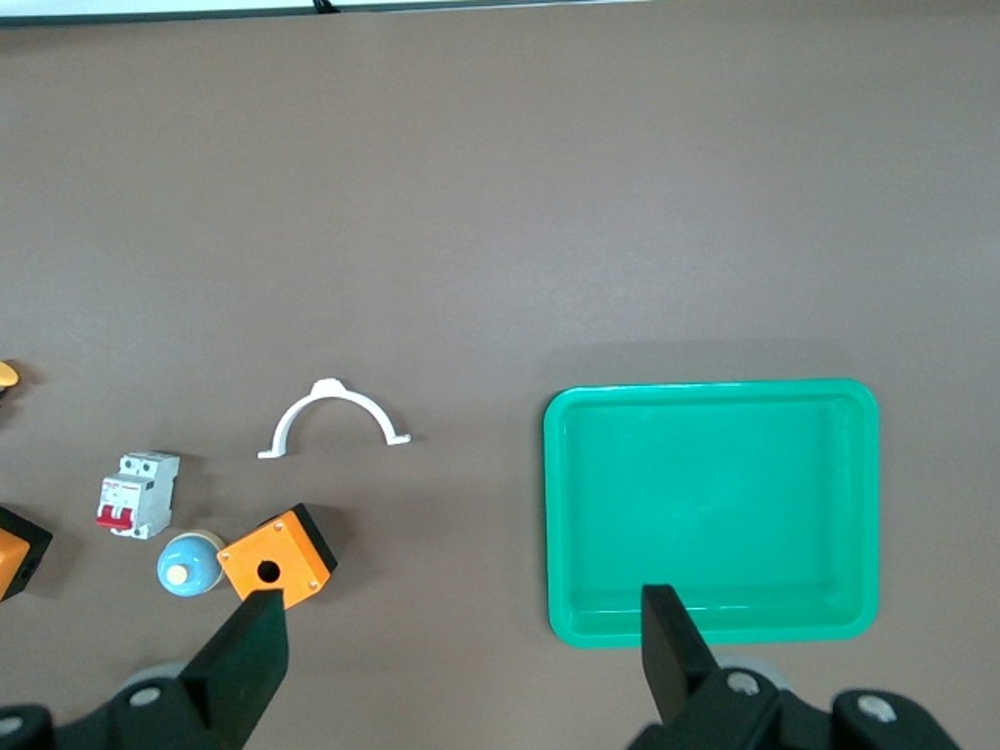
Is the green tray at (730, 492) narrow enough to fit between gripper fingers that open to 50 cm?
yes
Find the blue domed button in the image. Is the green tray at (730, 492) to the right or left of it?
right
